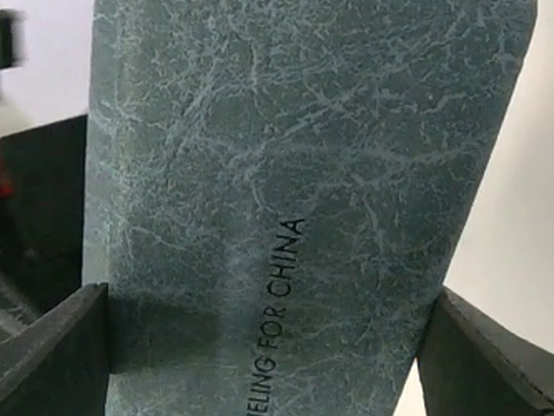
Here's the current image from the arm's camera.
Is the spot at pixel (29, 356) or is the spot at pixel (223, 222) the farther one from the camera?
The spot at pixel (223, 222)

What's the depth to the spot at pixel (170, 222)? I need it in inches.
About 4.7 inches

What depth would a depth sensor at the camera report for the spot at pixel (476, 260)? I need it in inches.
About 14.5 inches

Between the spot at pixel (44, 222) and the spot at pixel (295, 333), what's closest to the camera?
The spot at pixel (295, 333)

